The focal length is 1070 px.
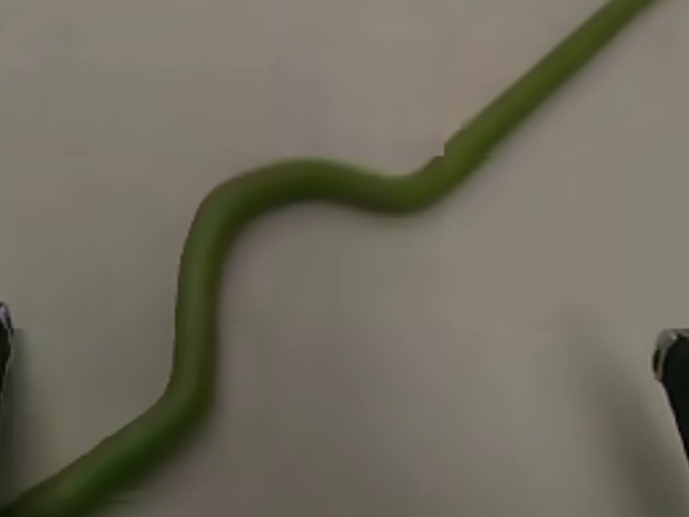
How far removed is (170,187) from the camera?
117mm

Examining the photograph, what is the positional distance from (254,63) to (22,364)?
45mm

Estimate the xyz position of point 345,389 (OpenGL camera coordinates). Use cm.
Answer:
(0.0, -1.4, -11.7)

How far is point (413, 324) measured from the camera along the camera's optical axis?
0.123m

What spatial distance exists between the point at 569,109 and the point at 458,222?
0.025m

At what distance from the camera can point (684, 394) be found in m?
0.100

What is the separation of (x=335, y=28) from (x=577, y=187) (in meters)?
0.037

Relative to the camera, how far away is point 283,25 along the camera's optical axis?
5.12 inches

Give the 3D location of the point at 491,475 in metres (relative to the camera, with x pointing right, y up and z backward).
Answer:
(0.016, -0.024, -0.120)

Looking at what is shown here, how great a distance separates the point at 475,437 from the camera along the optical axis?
4.76 inches

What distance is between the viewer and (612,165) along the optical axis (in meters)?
0.142

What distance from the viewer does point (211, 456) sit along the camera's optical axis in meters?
0.108

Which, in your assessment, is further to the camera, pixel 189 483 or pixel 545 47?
pixel 545 47

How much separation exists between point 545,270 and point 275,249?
34 millimetres

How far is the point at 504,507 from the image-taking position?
4.70 inches

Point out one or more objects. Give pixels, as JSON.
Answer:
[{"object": "wire hanger", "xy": [192, 302]}]
